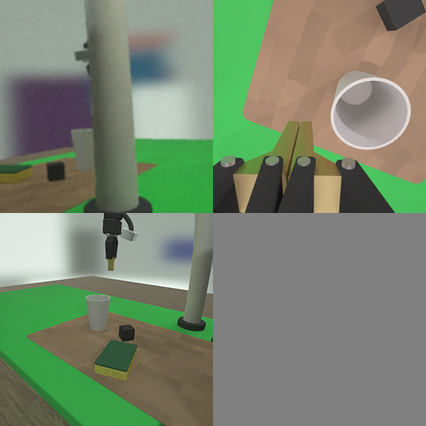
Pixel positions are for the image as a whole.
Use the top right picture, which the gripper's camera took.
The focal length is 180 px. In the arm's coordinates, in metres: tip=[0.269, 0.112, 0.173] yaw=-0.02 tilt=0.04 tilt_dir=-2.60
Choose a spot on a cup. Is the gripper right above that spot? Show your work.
Cup: at (369, 111)
Spot straight below the gripper: (316, 74)
Offset right in the image ≈ 0.075 m
Offset up in the image ≈ -0.043 m
Image right, in the arm's axes = (cos(yaw), sin(yaw)) = (cos(-0.02), sin(-0.02)) = (1.000, -0.020)
Image up, in the arm's axes = (-sin(yaw), cos(yaw)) = (0.020, 1.000)
Move = offset right · image right + offset up · image up = 0.075 · (1.000, -0.020) + (-0.043) · (0.020, 1.000) = (0.074, -0.044) m
Target = tip + move = (0.269, 0.112) + (0.074, -0.044) = (0.343, 0.068) m
Distance to move = √(0.074² + (-0.044)²) = 0.086 m
Lined up (within 0.02 m)? 0.086 ≥ 0.02, so no
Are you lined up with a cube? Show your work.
Cube: at (399, 12)
Spot straight below the gripper: (316, 74)
Offset right in the image ≈ 0.094 m
Offset up in the image ≈ 0.079 m
Image right, in the arm's axes = (cos(yaw), sin(yaw)) = (cos(-0.02), sin(-0.02)) = (1.000, -0.020)
Image up, in the arm's axes = (-sin(yaw), cos(yaw)) = (0.020, 1.000)
Move = offset right · image right + offset up · image up = 0.094 · (1.000, -0.020) + 0.079 · (0.020, 1.000) = (0.096, 0.077) m
Target = tip + move = (0.269, 0.112) + (0.096, 0.077) = (0.365, 0.189) m
Distance to move = √(0.096² + 0.077²) = 0.123 m
Lined up (within 0.02 m)? 0.123 ≥ 0.02, so no
